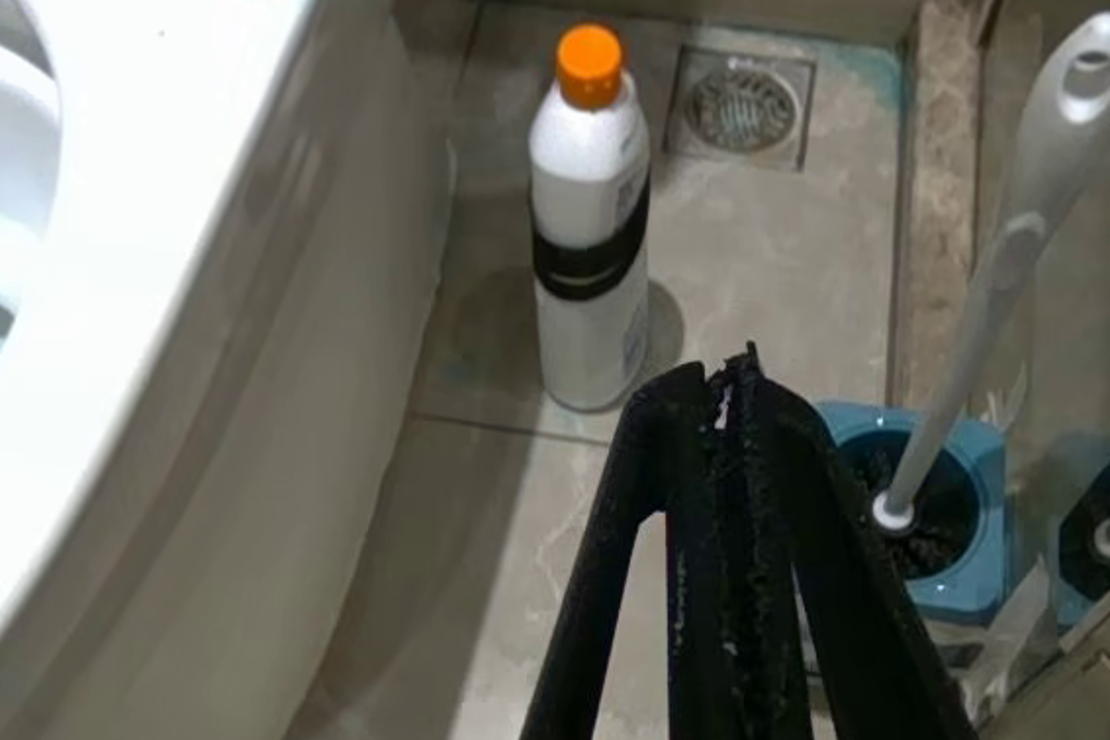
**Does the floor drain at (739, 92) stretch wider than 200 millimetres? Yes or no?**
no

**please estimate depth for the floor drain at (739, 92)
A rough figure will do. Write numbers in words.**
nine hundred forty-six millimetres

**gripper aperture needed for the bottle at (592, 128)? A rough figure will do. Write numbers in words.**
sixty-two millimetres

